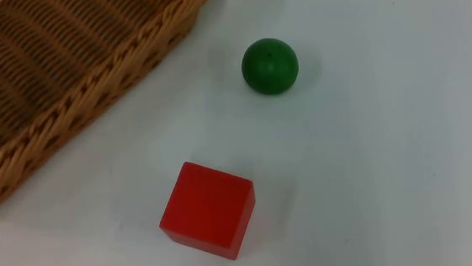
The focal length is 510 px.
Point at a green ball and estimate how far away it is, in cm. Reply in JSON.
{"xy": [270, 66], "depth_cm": 39.0}
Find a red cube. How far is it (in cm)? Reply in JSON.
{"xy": [210, 206], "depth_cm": 33.8}
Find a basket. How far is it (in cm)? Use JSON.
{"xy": [92, 18], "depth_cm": 42.9}
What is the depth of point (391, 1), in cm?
45.5
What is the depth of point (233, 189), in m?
0.343
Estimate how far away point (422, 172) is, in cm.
39.7
